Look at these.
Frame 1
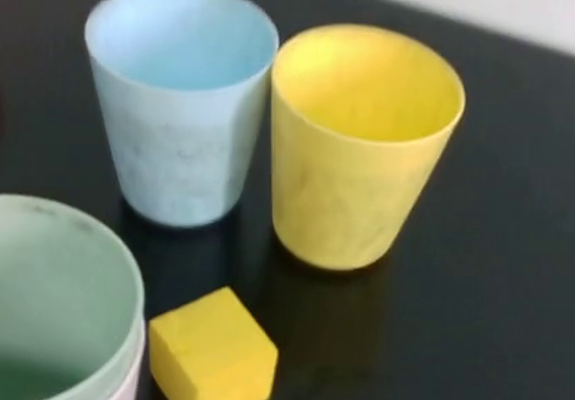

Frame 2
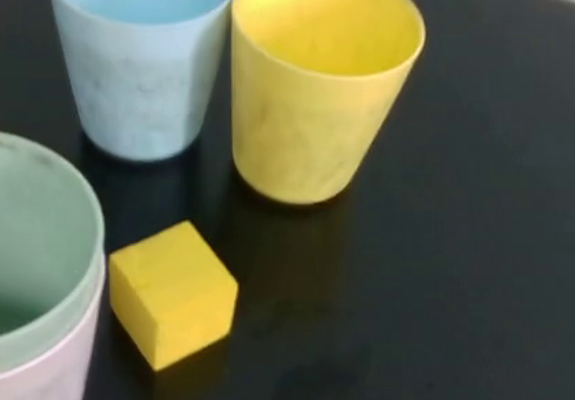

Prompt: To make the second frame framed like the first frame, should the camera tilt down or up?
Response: up

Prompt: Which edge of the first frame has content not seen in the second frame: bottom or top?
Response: top

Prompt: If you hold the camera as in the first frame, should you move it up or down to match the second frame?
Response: down

